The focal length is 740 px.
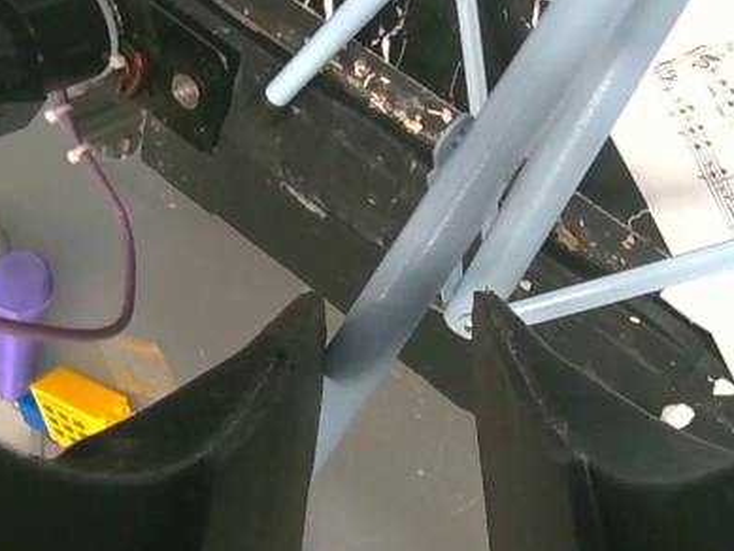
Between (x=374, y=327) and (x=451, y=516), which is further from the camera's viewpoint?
(x=451, y=516)

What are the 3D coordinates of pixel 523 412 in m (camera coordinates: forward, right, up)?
(0.087, 0.018, -0.016)

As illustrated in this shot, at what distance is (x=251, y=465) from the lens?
0.08 meters

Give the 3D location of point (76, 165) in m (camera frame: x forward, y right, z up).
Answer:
(0.519, -0.202, 0.077)

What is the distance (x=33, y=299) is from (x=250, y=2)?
1.133ft

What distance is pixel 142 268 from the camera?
1.761 ft

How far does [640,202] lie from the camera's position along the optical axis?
11.54 inches

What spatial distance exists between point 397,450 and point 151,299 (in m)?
0.21

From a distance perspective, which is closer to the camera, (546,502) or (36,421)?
(546,502)

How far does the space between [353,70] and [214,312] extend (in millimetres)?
223

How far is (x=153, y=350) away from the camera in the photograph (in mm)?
582

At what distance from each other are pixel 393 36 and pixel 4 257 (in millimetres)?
413

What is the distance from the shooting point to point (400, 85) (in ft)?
1.11

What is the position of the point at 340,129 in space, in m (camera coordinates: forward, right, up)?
(0.373, -0.013, 0.074)

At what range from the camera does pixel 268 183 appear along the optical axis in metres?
0.42

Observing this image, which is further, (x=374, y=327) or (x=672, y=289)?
(x=672, y=289)

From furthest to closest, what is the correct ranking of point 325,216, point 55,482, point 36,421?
point 36,421
point 325,216
point 55,482

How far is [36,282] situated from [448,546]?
37.2 centimetres

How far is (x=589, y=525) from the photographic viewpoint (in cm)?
5.4

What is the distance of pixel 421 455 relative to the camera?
1.499 ft

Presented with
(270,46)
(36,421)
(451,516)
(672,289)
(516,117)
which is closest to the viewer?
(516,117)

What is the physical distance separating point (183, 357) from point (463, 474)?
0.23 m

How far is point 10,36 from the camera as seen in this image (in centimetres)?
35.7
